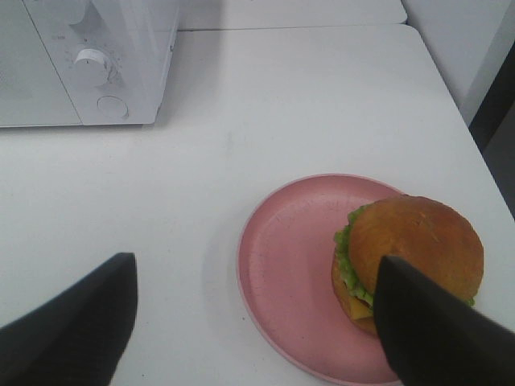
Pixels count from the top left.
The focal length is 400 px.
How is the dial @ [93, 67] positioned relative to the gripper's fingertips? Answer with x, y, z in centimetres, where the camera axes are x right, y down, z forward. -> (-17.8, -15.5, 31.2)
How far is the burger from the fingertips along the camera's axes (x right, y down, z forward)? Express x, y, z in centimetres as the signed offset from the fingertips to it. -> (10.9, -0.2, 17.2)
